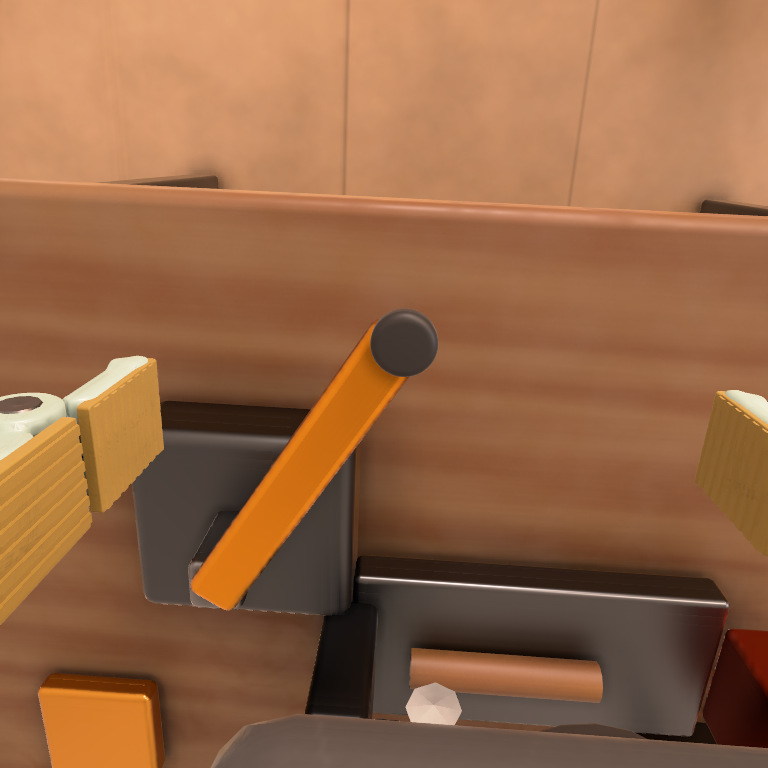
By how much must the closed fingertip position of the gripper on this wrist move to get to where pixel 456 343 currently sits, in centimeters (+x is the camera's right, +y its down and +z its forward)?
(3.1, -3.7, 18.9)

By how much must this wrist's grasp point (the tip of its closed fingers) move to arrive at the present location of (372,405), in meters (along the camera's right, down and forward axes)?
(-0.020, -0.002, 0.079)

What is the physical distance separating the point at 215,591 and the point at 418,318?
0.182 m

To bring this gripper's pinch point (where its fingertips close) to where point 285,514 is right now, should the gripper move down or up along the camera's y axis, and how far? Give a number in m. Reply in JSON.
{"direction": "down", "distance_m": 0.052}

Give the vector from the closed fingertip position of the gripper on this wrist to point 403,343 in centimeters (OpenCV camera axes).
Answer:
(-0.7, -2.8, 4.8)

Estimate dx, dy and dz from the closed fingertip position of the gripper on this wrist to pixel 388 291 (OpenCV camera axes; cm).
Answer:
(-1.2, -6.8, 18.0)

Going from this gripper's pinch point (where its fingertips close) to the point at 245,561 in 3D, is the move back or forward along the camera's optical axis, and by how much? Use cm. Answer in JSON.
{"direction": "forward", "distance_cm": 11.2}

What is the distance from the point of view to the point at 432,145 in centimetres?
108.2

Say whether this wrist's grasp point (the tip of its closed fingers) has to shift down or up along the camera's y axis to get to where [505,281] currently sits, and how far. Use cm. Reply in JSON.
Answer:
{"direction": "up", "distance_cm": 7.4}

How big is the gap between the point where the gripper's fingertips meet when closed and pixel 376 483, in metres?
0.234

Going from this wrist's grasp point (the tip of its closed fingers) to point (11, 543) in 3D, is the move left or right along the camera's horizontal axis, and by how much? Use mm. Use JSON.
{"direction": "left", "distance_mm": 94}

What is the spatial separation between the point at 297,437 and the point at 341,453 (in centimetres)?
2.2

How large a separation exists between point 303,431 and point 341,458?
2.2 centimetres

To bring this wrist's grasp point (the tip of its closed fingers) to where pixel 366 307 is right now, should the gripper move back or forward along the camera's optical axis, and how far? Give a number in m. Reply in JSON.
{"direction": "forward", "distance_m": 0.184}

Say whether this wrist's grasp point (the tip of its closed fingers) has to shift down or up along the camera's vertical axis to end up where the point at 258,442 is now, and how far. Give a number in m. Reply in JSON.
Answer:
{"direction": "down", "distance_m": 0.023}

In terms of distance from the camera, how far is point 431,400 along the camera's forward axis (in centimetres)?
40.8

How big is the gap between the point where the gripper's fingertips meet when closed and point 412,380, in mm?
200

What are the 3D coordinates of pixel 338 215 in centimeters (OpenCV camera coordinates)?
(-2.7, -10.0, 37.0)

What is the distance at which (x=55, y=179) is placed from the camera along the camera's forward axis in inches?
44.60

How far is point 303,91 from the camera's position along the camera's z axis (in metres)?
1.062
